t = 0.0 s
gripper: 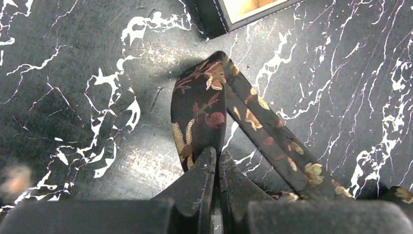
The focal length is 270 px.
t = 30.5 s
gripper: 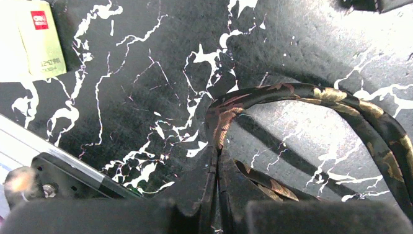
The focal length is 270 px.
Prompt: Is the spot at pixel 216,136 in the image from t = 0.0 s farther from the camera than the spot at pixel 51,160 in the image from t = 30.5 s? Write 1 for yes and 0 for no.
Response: 0

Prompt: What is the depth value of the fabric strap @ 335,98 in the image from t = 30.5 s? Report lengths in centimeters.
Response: 17.9

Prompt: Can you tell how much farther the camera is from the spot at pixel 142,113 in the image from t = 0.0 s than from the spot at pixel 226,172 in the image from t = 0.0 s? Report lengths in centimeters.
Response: 14.7

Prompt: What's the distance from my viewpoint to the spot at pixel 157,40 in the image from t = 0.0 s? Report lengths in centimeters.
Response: 24.6

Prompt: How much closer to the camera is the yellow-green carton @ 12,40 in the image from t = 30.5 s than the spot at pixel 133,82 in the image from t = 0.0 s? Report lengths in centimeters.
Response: 5.4

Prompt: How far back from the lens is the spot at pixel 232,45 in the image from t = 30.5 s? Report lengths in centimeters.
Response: 19.2

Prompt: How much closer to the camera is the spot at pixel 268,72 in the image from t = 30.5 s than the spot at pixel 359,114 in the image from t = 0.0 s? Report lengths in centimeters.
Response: 14.2

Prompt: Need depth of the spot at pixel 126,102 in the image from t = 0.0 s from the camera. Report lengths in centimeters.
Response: 24.5

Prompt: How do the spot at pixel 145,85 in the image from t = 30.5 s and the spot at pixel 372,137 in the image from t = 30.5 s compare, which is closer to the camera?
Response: spot at pixel 372,137 in the image from t = 30.5 s

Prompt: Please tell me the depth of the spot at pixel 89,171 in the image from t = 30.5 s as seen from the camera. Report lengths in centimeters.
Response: 27.1

